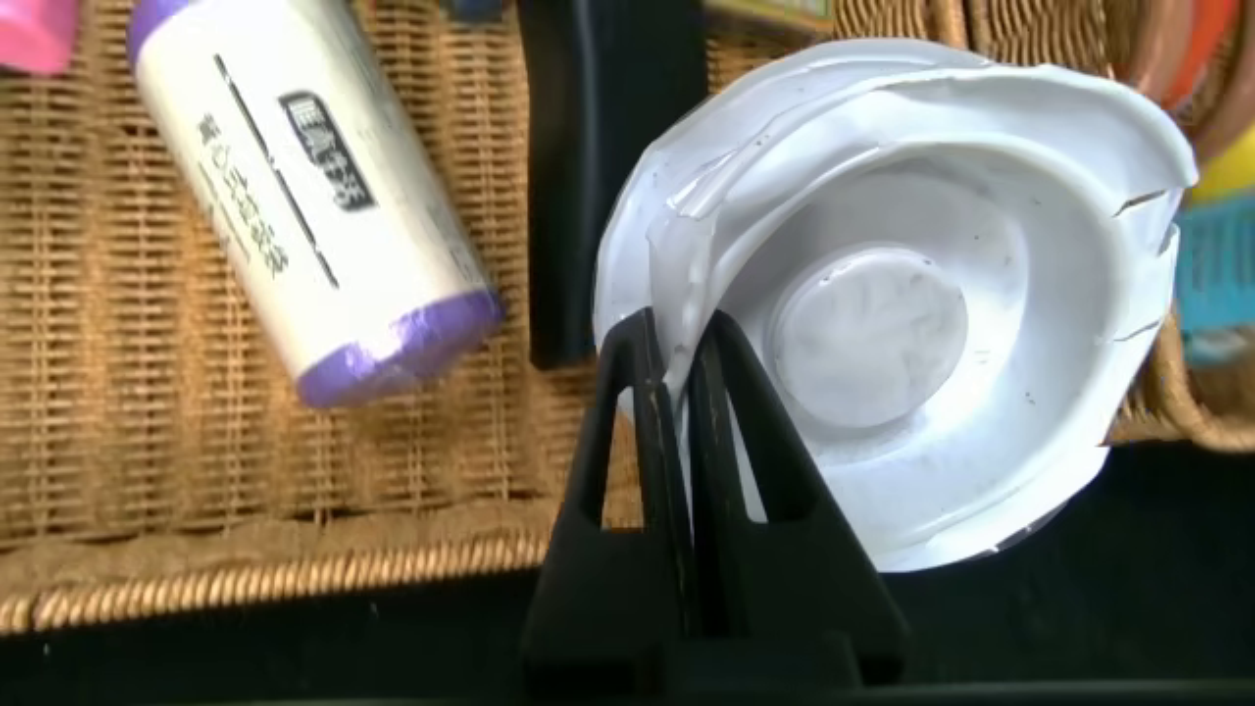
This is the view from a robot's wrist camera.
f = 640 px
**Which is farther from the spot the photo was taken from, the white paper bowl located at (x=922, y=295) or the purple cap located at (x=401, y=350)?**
purple cap

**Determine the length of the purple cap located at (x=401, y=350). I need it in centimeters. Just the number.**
6.0

